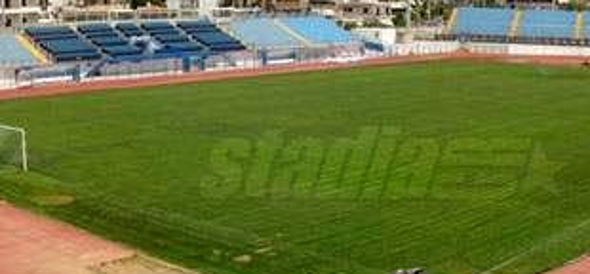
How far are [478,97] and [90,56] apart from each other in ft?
101

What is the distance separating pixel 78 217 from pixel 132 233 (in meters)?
2.68

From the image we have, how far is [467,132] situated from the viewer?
4247 centimetres

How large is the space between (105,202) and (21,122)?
1867 centimetres

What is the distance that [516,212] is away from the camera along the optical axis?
27.6m

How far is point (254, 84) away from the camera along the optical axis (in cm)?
6437

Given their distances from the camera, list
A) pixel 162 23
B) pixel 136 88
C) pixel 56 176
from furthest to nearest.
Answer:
pixel 162 23
pixel 136 88
pixel 56 176

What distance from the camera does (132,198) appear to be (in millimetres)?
30201

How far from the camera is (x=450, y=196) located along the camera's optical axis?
96.8ft

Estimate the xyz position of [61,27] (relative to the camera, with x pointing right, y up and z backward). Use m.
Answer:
(-18.93, 8.95, -73.68)

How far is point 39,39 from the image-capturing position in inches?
2766

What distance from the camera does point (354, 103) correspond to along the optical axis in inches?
2089

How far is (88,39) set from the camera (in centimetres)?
7315

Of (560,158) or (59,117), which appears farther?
(59,117)

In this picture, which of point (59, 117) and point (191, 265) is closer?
point (191, 265)

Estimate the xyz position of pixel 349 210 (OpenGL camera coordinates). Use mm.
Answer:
(1739, -2339, -27944)

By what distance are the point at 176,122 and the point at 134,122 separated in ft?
7.01

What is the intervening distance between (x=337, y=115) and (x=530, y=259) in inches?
1026

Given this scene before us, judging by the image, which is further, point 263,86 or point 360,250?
point 263,86

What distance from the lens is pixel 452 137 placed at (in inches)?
1607

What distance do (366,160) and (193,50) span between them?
141 feet

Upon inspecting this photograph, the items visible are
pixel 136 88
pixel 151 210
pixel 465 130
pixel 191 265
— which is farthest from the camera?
pixel 136 88

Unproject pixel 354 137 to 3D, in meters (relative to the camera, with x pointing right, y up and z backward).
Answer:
(2.83, -0.05, -41.14)
